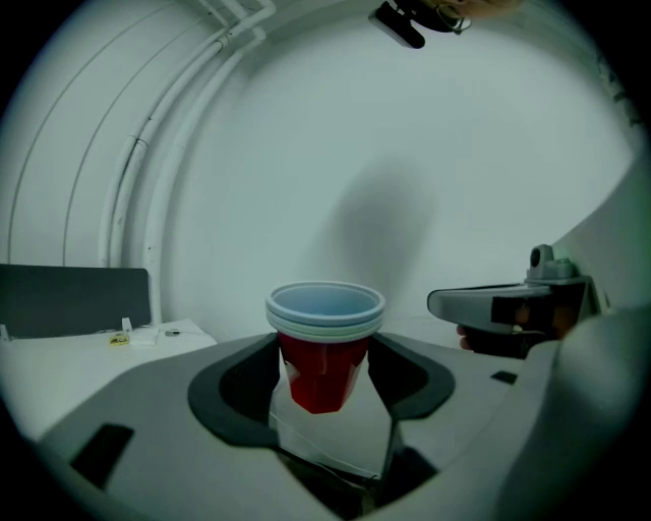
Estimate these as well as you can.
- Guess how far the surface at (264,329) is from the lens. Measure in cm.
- About 50.7 centimeters.
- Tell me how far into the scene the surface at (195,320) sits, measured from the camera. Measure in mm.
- About 702 millimeters from the camera.
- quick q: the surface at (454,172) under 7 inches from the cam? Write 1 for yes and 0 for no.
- 0
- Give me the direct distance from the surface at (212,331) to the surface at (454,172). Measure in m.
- Roughly 1.172 meters.
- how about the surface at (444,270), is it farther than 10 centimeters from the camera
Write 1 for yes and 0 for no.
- 1
